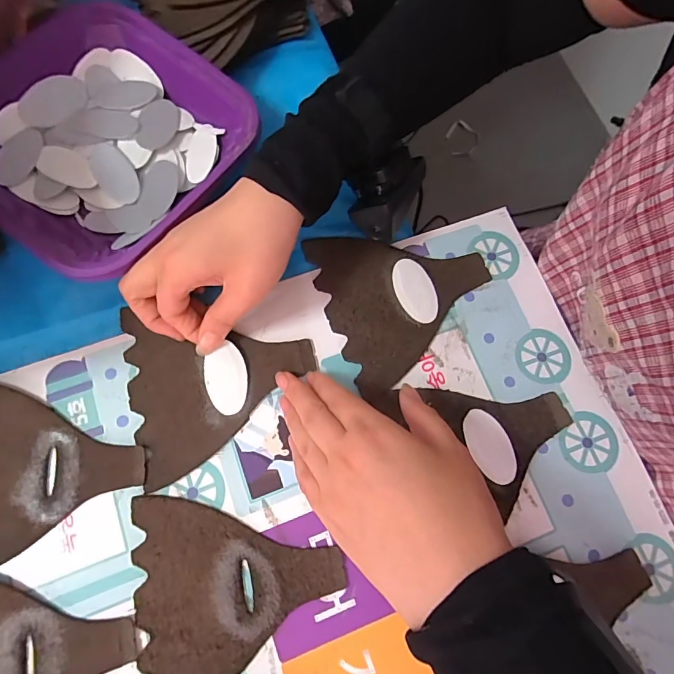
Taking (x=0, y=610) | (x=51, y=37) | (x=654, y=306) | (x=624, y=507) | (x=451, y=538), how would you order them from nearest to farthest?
(x=451, y=538) → (x=654, y=306) → (x=0, y=610) → (x=624, y=507) → (x=51, y=37)

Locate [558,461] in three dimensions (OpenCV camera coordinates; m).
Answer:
(0.149, 0.084, 0.287)

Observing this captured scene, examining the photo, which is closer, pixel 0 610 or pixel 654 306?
pixel 654 306

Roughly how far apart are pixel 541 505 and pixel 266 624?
0.620ft

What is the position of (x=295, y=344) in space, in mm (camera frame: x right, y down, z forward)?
(-30, 5, 303)

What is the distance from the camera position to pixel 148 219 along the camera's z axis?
0.307 metres

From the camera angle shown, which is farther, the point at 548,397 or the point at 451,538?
the point at 548,397

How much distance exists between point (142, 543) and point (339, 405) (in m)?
0.152

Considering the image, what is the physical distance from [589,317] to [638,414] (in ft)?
0.209

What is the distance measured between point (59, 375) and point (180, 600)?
16.5cm

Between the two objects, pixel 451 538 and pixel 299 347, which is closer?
pixel 451 538

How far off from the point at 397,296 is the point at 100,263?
0.202m

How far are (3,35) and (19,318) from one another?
0.199 meters

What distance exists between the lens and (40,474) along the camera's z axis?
0.890 feet

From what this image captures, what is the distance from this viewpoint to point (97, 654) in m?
0.249

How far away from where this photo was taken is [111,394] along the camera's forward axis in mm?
288

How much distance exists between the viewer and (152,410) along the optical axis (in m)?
0.285

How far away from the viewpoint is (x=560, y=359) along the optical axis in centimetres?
30.8

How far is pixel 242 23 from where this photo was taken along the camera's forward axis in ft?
1.123

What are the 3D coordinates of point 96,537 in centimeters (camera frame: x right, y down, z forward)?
(-15.0, 12.5, 26.6)

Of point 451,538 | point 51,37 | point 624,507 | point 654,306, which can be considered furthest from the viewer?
point 51,37

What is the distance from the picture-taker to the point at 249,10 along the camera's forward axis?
1.133ft

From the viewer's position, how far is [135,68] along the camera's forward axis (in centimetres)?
33.4
